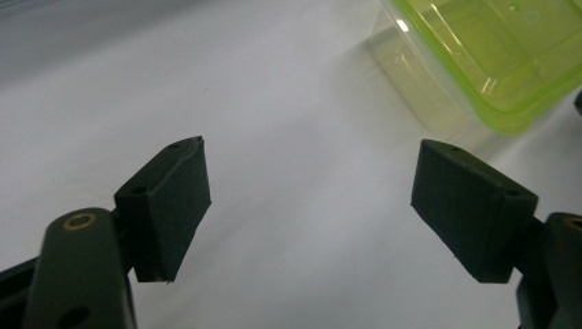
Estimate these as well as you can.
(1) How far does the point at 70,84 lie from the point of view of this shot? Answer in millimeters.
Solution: about 153 mm
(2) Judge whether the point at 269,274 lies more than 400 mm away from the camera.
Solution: no
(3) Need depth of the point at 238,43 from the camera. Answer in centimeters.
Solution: about 18.3 cm
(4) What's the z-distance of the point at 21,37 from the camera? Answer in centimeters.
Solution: about 15.5 cm
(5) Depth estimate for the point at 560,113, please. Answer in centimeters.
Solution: about 22.4 cm
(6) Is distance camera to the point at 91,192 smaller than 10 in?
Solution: yes
